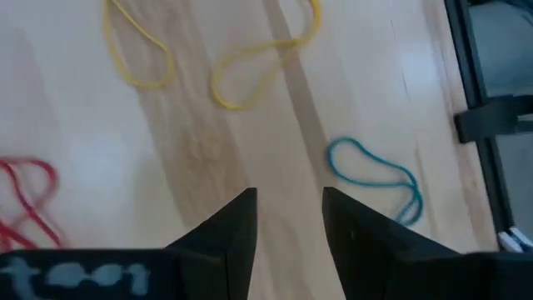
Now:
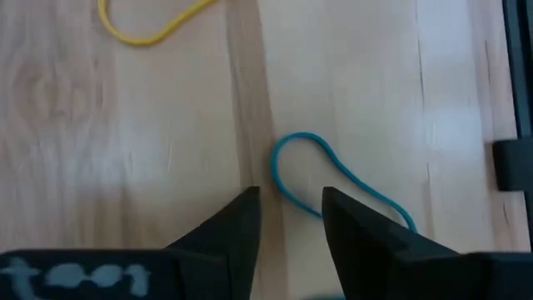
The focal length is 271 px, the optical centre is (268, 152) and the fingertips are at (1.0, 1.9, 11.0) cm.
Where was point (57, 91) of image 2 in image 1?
[202, 146]
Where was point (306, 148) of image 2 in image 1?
[347, 146]
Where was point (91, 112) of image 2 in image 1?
[223, 154]
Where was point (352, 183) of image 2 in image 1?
[375, 160]
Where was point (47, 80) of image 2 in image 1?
[195, 141]
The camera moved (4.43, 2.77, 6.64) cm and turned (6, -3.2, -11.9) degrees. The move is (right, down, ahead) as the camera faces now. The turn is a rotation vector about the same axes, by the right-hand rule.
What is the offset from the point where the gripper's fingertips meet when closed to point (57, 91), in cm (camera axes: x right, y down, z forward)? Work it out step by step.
Match in image 1: (202, 146)
Lens distortion: small
With the camera's turn undone = (202, 146) rotated by (-6, 3.2, 11.9) degrees = (217, 162)
Shift in x = 217 − 57 = 160 px
Pixels from centre = 217 − 268 = -51 px
Depth = (focal length × move right − pixels from centre × move ahead) ÷ shift = (271 × 4.43 − (-51) × 6.64) ÷ 160 = (1200.53 − (-338.64)) ÷ 160 = 1539.17 ÷ 160 = 9.6 cm
Right of the camera = (x − centre x) × depth ÷ focal length = (57 − 268) × 9.6 ÷ 271 = -7.5 cm
Down from the camera = (y − centre y) × depth ÷ focal length = (91 − 152) × 9.6 ÷ 271 = -2.2 cm
From the fingertips = (right, down, depth) − fingertips = (-7.5, -2.2, 9.6) − (1.0, 1.9, 11.0) = (-8.5, -4.1, -1.4) cm
Would the fingertips close on that exact spot? no
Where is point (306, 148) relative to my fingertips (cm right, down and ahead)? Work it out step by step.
Match in image 1: (347, 146)
Lens distortion: small
With the camera's turn undone = (347, 146) rotated by (-6, 3.2, 11.9) degrees = (361, 193)
Shift in x = 361 − 306 = 55 px
Pixels from centre = 361 − 268 = 93 px
Depth = (focal length × move right − pixels from centre × move ahead) ÷ shift = (271 × 4.43 − 93 × 6.64) ÷ 55 = (1200.53 − 617.52) ÷ 55 = 583.01 ÷ 55 = 10.6 cm
Right of the camera = (x − centre x) × depth ÷ focal length = (306 − 268) × 10.6 ÷ 271 = 1.5 cm
Down from the camera = (y − centre y) × depth ÷ focal length = (148 − 152) × 10.6 ÷ 271 = -0.2 cm
From the fingertips = (right, down, depth) − fingertips = (1.5, -0.2, 10.6) − (1.0, 1.9, 11.0) = (0.5, -2.1, -0.4) cm
Would the fingertips close on that exact spot? no
